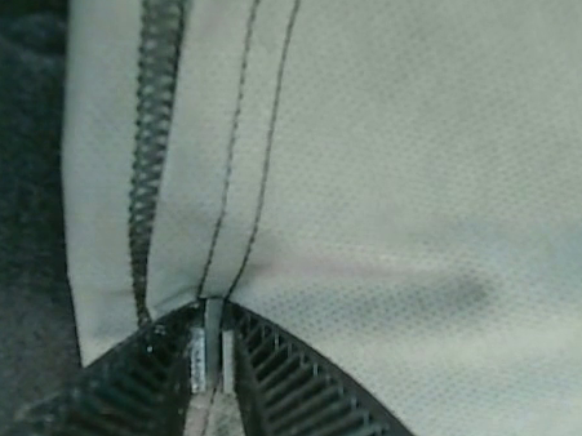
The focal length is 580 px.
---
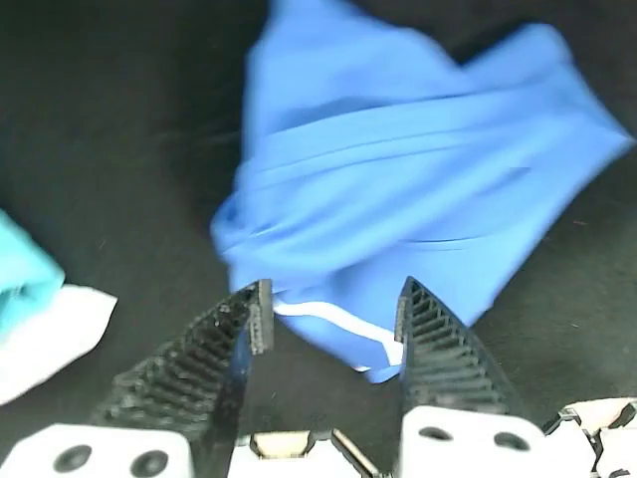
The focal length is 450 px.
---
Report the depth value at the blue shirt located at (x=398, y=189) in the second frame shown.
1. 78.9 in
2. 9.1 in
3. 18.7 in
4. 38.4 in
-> 2.
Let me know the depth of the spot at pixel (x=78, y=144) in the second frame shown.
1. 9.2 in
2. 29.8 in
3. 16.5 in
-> 1.
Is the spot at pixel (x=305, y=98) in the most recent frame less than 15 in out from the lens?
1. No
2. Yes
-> 2.
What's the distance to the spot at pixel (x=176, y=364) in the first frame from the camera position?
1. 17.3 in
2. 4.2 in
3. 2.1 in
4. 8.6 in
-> 2.
